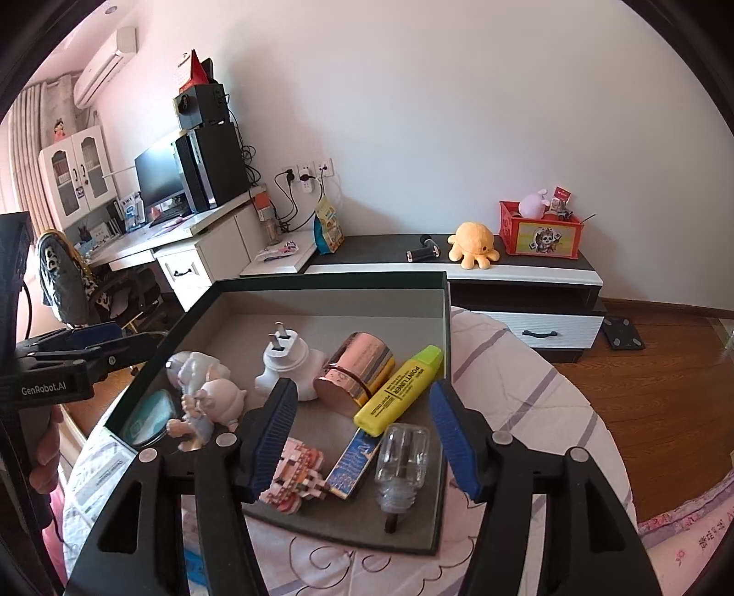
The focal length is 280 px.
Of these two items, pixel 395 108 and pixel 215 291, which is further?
pixel 395 108

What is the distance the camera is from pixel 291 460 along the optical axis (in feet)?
0.532

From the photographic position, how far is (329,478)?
0.161m

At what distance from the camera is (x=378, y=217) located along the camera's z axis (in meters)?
1.245

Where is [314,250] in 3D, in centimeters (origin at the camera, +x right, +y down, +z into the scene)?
(-20.4, -27.5, 118.3)

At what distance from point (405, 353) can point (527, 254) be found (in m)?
0.966

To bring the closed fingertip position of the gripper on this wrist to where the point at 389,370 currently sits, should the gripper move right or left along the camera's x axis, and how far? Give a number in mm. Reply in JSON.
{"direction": "right", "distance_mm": 20}

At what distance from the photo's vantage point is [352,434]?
201 millimetres

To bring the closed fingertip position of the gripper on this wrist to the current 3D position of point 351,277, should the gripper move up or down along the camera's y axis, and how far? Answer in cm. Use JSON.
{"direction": "up", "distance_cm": 7.4}

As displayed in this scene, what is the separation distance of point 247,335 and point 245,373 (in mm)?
64

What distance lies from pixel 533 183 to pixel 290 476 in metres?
1.301

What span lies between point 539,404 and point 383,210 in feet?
3.819

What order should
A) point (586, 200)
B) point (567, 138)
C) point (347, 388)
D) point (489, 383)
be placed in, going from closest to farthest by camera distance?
point (347, 388) < point (489, 383) < point (567, 138) < point (586, 200)

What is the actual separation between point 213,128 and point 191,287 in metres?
0.700

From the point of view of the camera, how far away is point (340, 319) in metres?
0.314

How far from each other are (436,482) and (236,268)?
3.831 ft

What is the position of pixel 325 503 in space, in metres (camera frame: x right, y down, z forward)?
(-0.025, 0.128, 0.159)

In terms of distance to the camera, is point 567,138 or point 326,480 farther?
point 567,138

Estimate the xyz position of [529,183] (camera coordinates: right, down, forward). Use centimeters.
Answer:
(71.7, -56.0, 96.3)

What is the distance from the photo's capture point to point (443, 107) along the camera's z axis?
34.24 inches

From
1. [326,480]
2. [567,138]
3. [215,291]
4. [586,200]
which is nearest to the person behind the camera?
[326,480]

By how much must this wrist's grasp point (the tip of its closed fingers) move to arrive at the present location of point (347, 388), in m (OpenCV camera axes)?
(-0.011, 0.015, 0.063)

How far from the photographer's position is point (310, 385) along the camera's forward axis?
219 mm

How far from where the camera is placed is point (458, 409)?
89mm

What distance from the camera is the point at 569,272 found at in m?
0.839

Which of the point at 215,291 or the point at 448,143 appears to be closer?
the point at 215,291

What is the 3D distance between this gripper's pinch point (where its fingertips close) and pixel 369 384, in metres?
0.070
